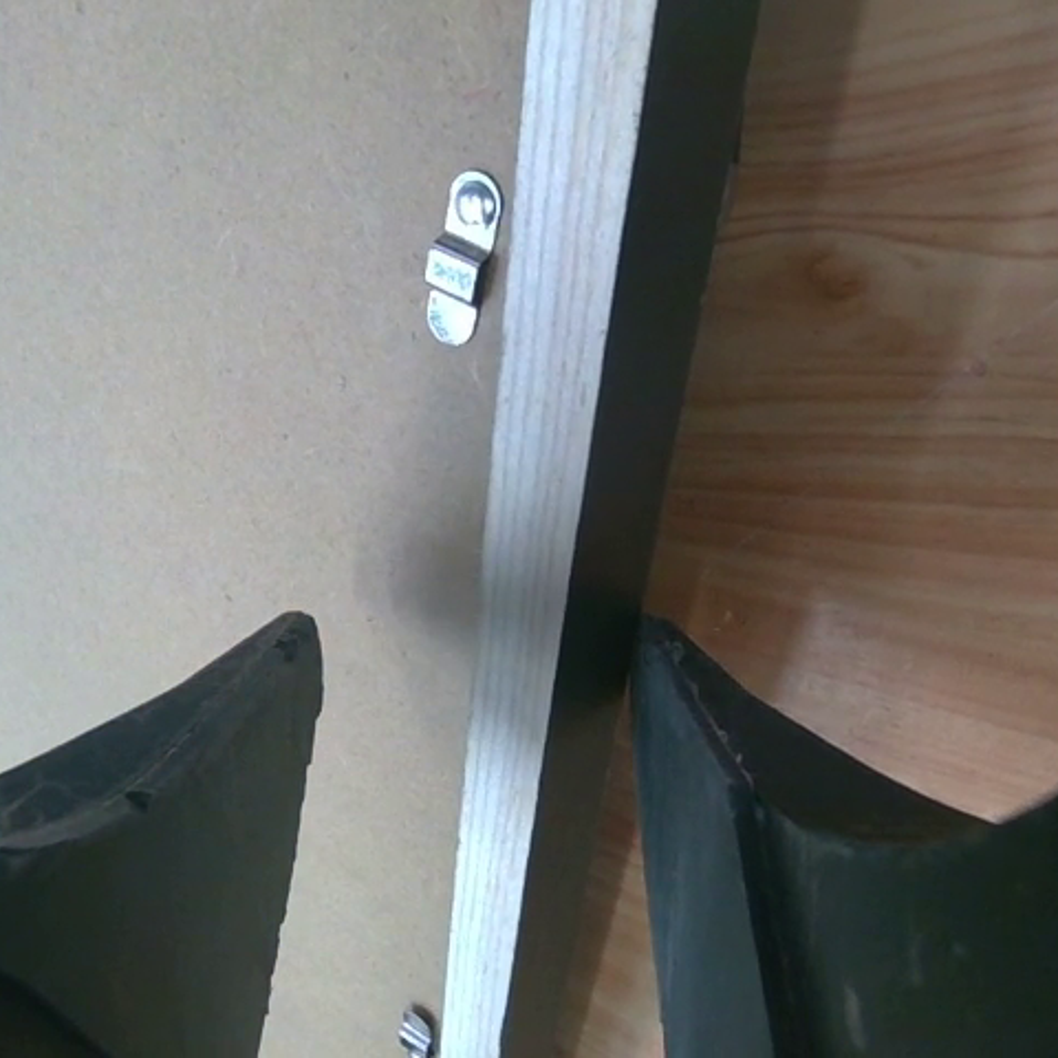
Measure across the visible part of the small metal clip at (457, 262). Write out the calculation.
Real size ≈ 2.6 cm
Endpoints: (440, 340), (479, 172)
Apparent size = √((479 − 440)² + (340 − 172)²) = 172 px
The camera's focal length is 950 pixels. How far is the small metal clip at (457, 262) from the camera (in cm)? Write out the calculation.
Depth = focal length × real size ÷ apparent size = 950 × 2.6 ÷ 172 = 14.4 cm
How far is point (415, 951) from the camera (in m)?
0.21
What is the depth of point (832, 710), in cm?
16.1
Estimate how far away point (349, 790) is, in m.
0.21
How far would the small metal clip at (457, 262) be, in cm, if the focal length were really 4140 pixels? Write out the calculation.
Depth = focal length × real size ÷ apparent size = 4140 × 2.6 ÷ 172 = 62.6 cm
